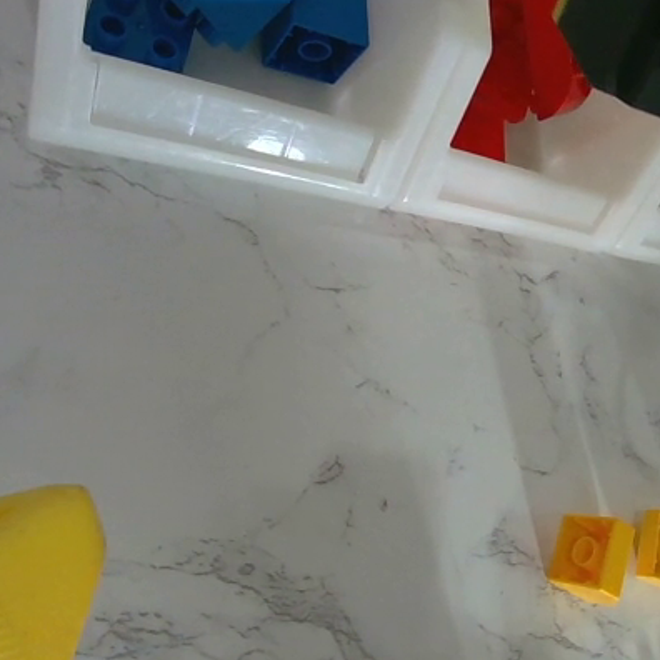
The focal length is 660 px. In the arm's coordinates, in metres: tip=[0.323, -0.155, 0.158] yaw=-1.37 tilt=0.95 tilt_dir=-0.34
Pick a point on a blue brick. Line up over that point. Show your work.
Blue brick: at (135, 24)
Going straight down, the gripper lands at: (167, 501)
Gap right in the image ≈ -0.032 m
Gap up in the image ≈ 0.152 m
Image right, in the arm's axes = (cos(yaw), sin(yaw)) = (cos(-1.37), sin(-1.37)) = (0.199, -0.980)
Image up, in the arm's axes = (-sin(yaw), cos(yaw)) = (0.980, 0.199)
Move = gap right · image right + gap up · image up = -0.032 · (0.199, -0.980) + 0.152 · (0.980, 0.199) = (0.143, 0.062) m
Target = tip + move = (0.323, -0.155) + (0.143, 0.062) = (0.466, -0.093) m
Length of the move = √(0.143² + 0.062²) = 0.156 m
Lined up before moving (within 0.02 m)? 0.156 ≥ 0.02, so no
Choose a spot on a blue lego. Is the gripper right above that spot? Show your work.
Blue lego: at (317, 35)
Going straight down, the gripper lands at: (167, 501)
Gap right in the image ≈ 0.030 m
Gap up in the image ≈ 0.171 m
Image right, in the arm's axes = (cos(yaw), sin(yaw)) = (cos(-1.37), sin(-1.37)) = (0.199, -0.980)
Image up, in the arm's axes = (-sin(yaw), cos(yaw)) = (0.980, 0.199)
Move = gap right · image right + gap up · image up = 0.030 · (0.199, -0.980) + 0.171 · (0.980, 0.199) = (0.174, 0.005) m
Target = tip + move = (0.323, -0.155) + (0.174, 0.005) = (0.497, -0.150) m
Length of the move = √(0.174² + 0.005²) = 0.174 m
Lined up (within 0.02 m)? 0.174 ≥ 0.02, so no
